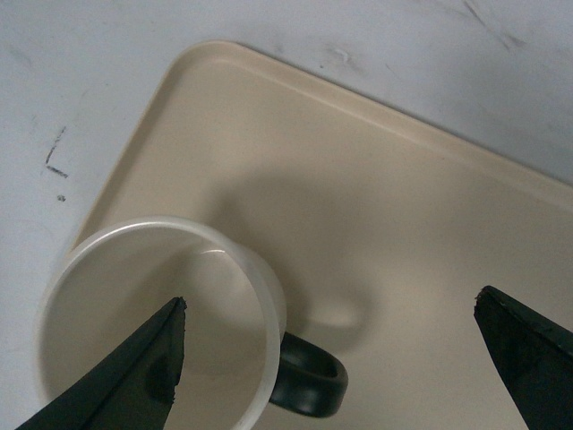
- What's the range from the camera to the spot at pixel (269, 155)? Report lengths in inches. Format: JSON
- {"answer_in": 9.0}
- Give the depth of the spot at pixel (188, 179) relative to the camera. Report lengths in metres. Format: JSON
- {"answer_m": 0.228}
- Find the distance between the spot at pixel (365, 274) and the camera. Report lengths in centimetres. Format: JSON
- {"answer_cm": 21.0}
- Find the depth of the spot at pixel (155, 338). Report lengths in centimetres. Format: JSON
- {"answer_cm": 8.1}
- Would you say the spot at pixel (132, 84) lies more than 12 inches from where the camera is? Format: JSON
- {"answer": false}
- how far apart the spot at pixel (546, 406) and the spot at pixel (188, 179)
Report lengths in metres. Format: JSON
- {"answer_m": 0.204}
